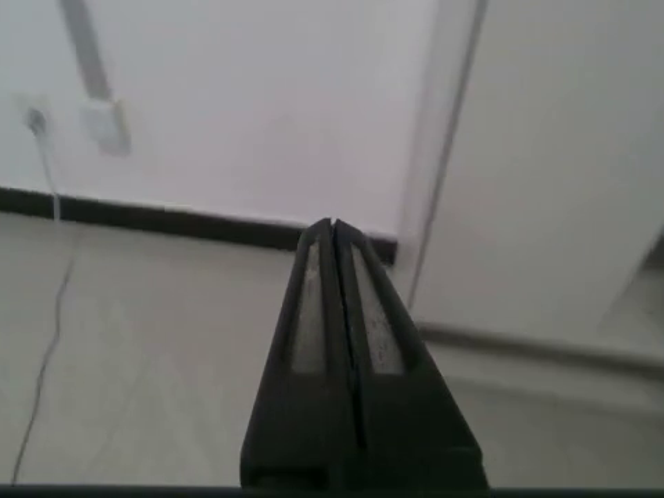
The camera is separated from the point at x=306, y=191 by 69.5 cm.
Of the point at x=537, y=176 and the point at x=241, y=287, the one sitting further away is the point at x=241, y=287.
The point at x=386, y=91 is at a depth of 58.8 cm.
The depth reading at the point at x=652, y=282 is 60.7 cm.
